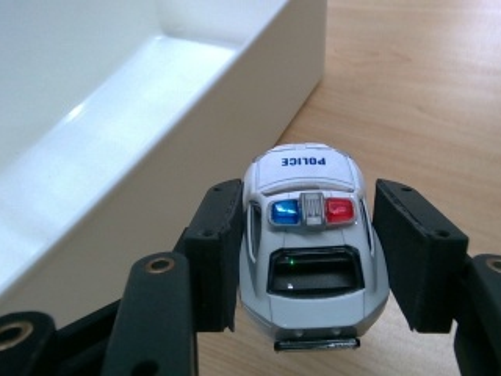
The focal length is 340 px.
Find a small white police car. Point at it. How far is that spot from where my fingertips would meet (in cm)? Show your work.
Where the fingertips would meet: at (306, 213), depth ≈ 11.2 cm
Small white police car: at (313, 279), depth ≈ 7.7 cm
Ahead = object depth − fingertip depth = 7.7 − 11.2 = -3.5 cm
Right of the fingertips ≈ -0.1 cm
Down from the fingertips ≈ 1.2 cm
Straight-line distance = √(ahead² + right² + down²) = √((-3.5)² + (-0.1)² + 1.2²) = 3.7 cm
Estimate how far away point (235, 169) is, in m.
0.192
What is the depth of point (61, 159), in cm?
25.6
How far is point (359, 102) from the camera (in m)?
0.245
